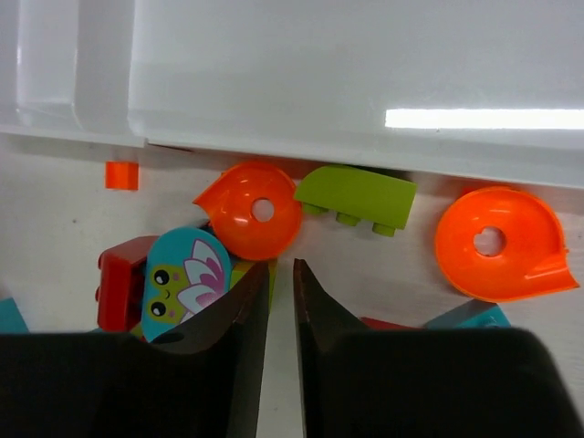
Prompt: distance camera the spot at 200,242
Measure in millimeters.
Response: around 158 mm

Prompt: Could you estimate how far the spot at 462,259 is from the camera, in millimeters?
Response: around 152 mm

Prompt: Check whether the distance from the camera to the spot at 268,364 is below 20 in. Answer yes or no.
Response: yes

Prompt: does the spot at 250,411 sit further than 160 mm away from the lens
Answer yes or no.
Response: no

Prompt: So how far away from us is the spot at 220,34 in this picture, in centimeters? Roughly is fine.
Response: around 18 cm

